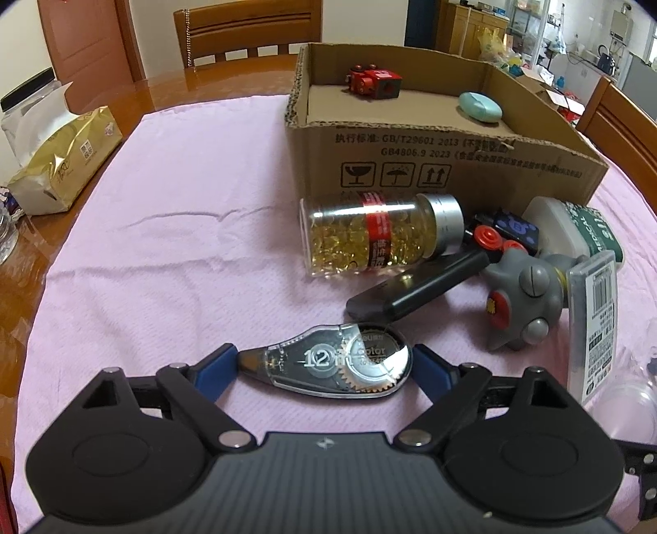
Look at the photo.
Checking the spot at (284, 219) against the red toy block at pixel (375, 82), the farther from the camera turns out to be the red toy block at pixel (375, 82).
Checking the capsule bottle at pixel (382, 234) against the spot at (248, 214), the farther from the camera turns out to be the spot at (248, 214).
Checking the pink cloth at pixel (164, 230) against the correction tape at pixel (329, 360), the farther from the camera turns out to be the pink cloth.
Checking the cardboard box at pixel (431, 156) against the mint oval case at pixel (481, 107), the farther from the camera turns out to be the mint oval case.
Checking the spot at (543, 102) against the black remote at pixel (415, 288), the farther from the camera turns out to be the spot at (543, 102).
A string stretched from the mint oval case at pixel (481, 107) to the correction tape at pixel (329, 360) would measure 12.4 inches.
